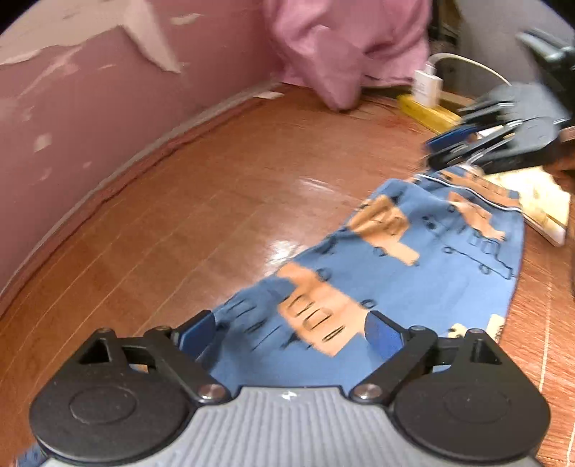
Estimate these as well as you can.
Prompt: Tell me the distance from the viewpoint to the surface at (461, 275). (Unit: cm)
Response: 18.2

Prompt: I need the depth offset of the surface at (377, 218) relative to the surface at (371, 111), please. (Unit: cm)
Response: -19.8

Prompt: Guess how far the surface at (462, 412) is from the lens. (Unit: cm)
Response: 4.5

